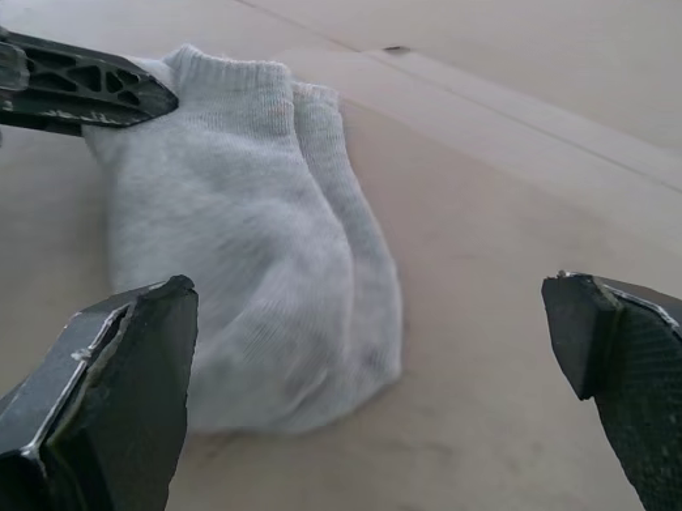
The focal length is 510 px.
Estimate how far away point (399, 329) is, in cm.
17.1
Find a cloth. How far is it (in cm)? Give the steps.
Location: (235, 192)
Opposite edges: (113, 284), (364, 198)
Size in pixels = √((364 - 113)² + (284 - 198)²) = 265 px
Real size ≈ 10.2 cm
Depth = focal length × real size / size in pixels = 510 × 10.2 / 265 = 19.6 cm
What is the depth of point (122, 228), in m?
0.19
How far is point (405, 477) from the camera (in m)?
0.14
